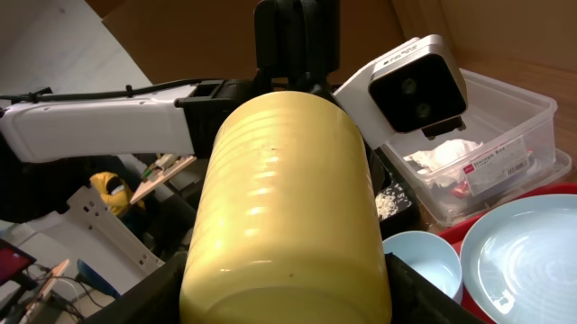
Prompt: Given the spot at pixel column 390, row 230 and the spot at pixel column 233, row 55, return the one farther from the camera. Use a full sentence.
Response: As for the spot at pixel column 390, row 230 and the spot at pixel column 233, row 55, the farther away is the spot at pixel column 233, row 55.

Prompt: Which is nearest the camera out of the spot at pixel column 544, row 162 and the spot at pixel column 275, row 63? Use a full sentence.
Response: Comparing the spot at pixel column 544, row 162 with the spot at pixel column 275, row 63, the nearer to the camera is the spot at pixel column 275, row 63.

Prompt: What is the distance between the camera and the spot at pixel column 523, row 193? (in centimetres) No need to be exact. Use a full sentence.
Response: The spot at pixel column 523, row 193 sits 39 cm from the camera.

